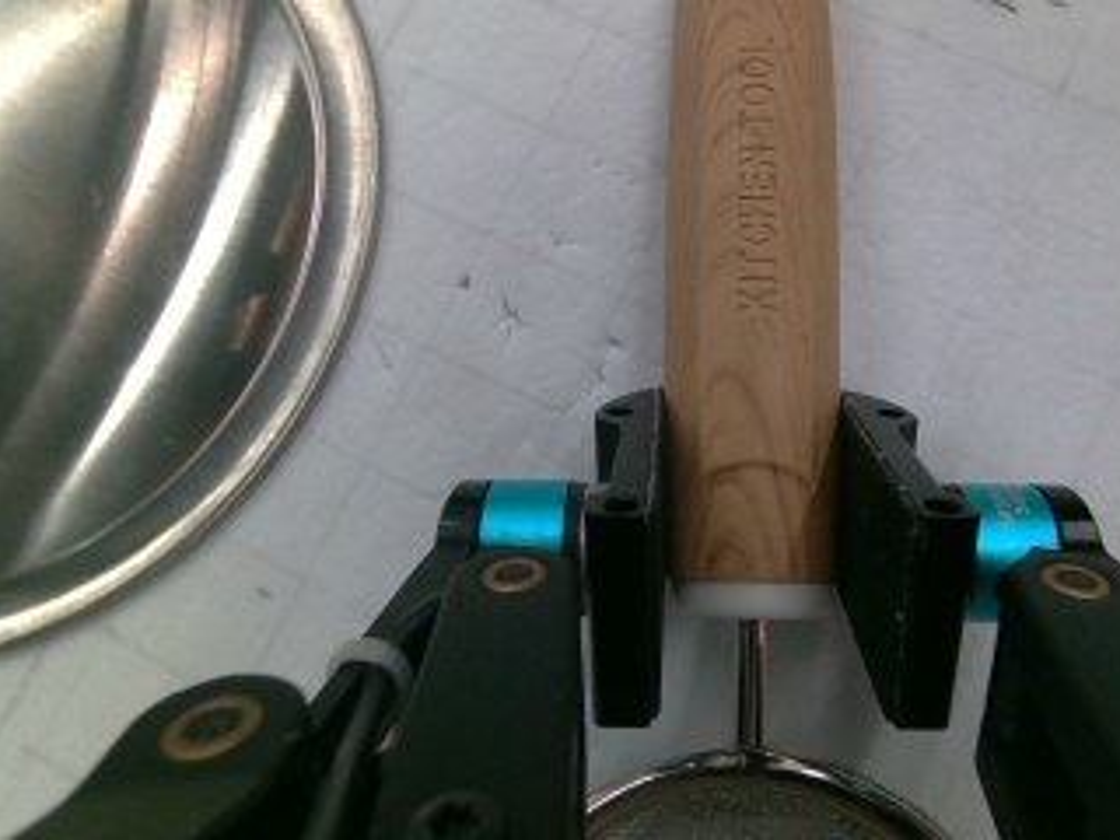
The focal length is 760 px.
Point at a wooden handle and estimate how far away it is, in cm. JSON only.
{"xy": [750, 215], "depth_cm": 8.9}
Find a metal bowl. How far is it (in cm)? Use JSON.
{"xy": [159, 127], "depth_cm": 11.8}
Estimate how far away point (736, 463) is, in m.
0.086
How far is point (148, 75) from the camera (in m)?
0.119
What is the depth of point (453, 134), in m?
0.122
